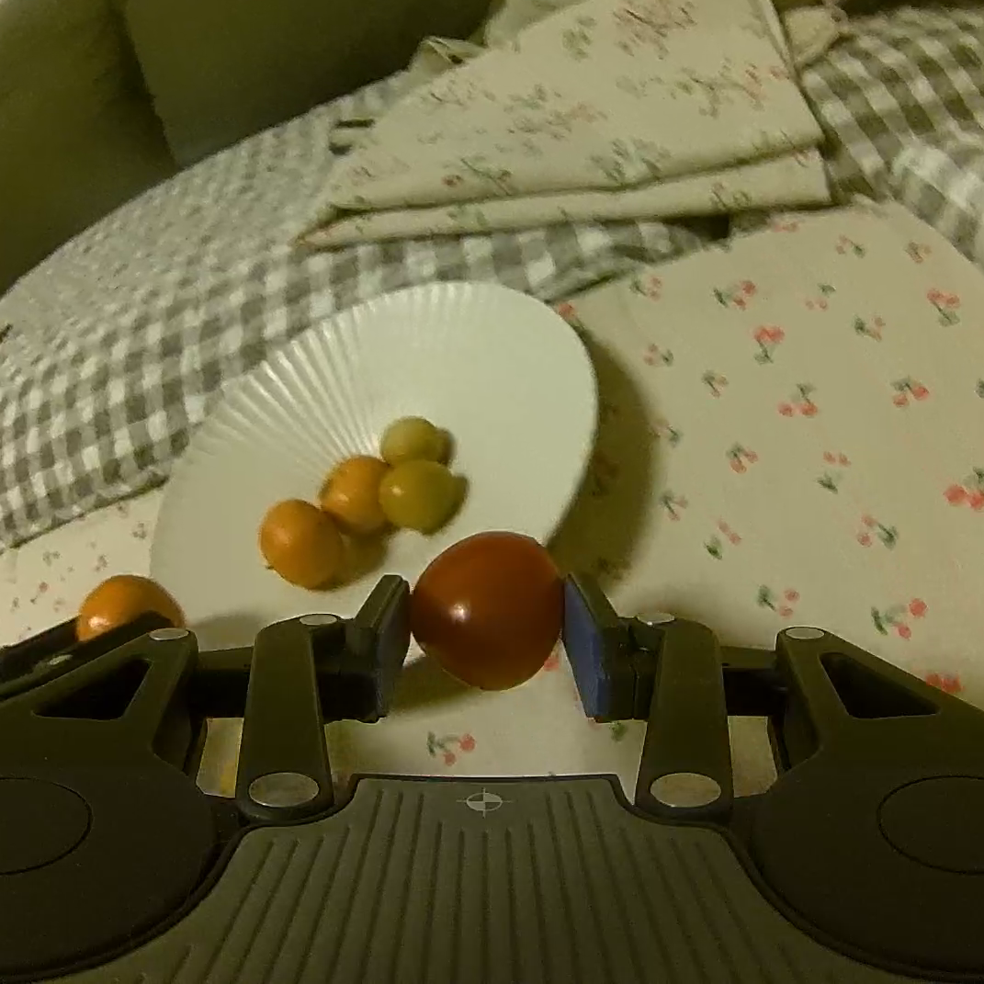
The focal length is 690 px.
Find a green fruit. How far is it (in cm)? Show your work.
Location: (416, 492)
Edges: (379, 485), (459, 505)
Size in pixels = √((459 − 379)² + (505 − 485)²) = 82 px
Actual size ≈ 3.2 cm
Depth = focal length × actual size / size in pixels = 690 × 3.2 / 82 = 26.9 cm
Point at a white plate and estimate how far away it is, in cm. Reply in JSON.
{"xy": [482, 359], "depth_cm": 30.5}
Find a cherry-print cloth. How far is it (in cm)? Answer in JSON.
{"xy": [840, 438], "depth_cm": 22.1}
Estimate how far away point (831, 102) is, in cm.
30.8
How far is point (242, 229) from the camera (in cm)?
47.7
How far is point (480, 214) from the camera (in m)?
0.347
